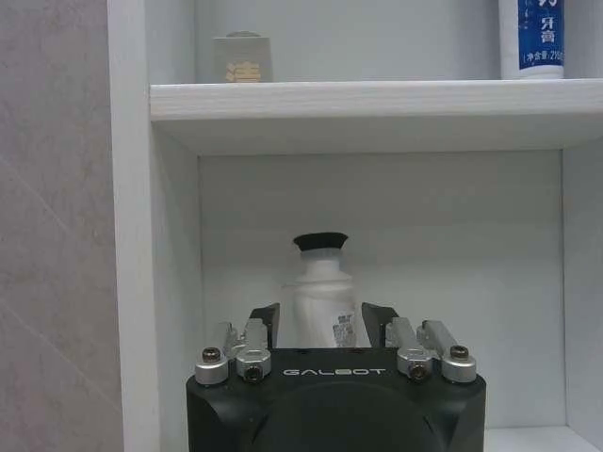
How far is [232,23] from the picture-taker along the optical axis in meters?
0.254

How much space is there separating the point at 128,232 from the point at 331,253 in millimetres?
109

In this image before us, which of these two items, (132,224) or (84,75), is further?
(84,75)

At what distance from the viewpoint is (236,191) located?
262 millimetres

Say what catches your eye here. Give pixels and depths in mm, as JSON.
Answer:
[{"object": "black cap", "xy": [320, 241], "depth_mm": 217}, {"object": "small grey pot", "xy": [243, 57], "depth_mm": 208}]

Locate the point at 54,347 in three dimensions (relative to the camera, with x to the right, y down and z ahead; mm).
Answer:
(-190, 88, 278)

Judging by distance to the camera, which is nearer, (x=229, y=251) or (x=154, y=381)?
(x=154, y=381)

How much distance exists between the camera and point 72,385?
27.8 centimetres

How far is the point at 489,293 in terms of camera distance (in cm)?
26.4

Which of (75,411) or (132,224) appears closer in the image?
(132,224)

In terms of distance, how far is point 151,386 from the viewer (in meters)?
0.166

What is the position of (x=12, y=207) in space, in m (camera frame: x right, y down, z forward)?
(-0.220, -0.018, 0.276)

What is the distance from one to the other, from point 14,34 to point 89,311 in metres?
0.212

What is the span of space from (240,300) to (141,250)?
0.106 m

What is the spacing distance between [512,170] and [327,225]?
14.0 cm

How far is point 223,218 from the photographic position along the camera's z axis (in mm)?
262

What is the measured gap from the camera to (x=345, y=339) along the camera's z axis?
207 mm

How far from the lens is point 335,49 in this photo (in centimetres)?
25.8
